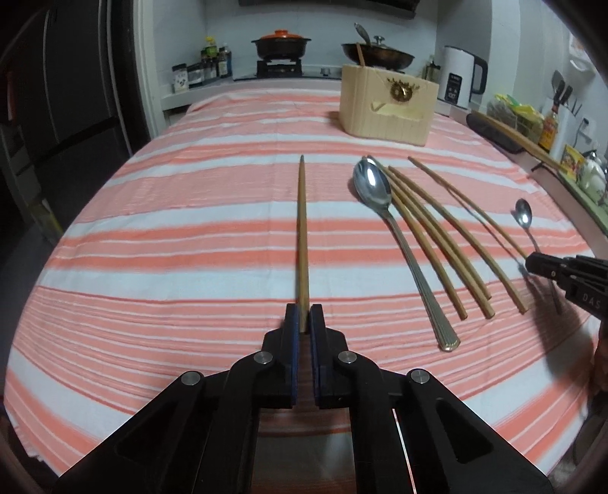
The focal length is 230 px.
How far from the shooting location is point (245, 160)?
0.280 m

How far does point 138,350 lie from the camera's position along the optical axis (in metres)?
0.113

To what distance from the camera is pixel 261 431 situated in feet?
0.297

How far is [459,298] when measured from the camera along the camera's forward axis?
0.464 ft

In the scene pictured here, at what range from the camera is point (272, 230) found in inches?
7.50

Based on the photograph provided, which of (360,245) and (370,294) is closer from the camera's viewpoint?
(370,294)

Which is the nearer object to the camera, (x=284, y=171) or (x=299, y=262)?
(x=299, y=262)

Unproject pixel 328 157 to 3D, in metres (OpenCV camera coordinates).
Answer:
(0.034, -0.124, 0.290)

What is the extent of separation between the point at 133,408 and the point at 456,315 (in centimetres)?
21.7

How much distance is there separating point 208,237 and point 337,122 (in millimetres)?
369

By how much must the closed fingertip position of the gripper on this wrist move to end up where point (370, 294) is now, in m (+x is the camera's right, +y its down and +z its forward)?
(0.046, -0.006, 0.019)

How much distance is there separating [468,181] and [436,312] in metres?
0.259

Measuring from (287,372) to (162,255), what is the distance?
15.2cm

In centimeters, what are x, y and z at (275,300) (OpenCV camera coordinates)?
(-1.7, 3.1, 14.5)

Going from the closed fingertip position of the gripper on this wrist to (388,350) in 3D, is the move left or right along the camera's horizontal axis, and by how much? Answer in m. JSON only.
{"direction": "right", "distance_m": 0.051}

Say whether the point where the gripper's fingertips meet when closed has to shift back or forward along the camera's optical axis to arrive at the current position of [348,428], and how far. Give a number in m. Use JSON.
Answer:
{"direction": "back", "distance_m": 0.038}

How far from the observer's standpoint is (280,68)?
29.07 inches

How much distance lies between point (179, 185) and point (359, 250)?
0.215 metres

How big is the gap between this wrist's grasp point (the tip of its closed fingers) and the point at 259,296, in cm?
3.2

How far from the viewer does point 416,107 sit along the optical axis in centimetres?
30.7

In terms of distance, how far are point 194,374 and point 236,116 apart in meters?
0.520

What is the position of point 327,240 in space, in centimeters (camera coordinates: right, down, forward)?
(2.0, -0.8, 18.3)

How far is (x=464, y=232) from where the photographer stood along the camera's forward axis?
19.2 centimetres

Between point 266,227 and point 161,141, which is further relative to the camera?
point 161,141

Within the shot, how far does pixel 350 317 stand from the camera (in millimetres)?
137

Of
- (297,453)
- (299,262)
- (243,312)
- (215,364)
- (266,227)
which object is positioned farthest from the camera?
(266,227)

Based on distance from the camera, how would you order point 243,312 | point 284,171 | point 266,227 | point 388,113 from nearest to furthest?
point 243,312 < point 266,227 < point 284,171 < point 388,113
